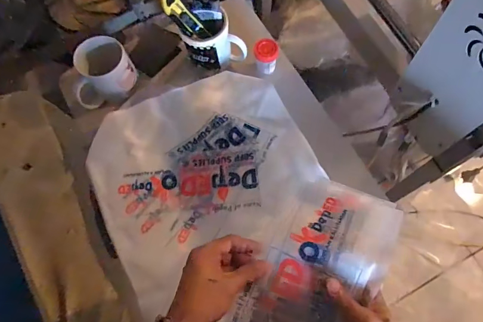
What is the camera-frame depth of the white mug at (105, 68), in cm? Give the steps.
Opposite edges: (97, 35), (97, 108)
Physical size across the view ~ 12.6 cm
Apparent size = 108 - 35 = 73 px
Focal length ~ 360 px
Distance from the camera = focal length * physical size / apparent size = 360 * 12.6 / 73 = 62.1 cm
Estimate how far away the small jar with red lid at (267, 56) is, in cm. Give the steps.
Opposite edges: (265, 38), (265, 74)
Physical size across the view ~ 6.6 cm
Apparent size = 74 - 38 = 36 px
Distance from the camera = focal length * physical size / apparent size = 360 * 6.6 / 36 = 66.0 cm
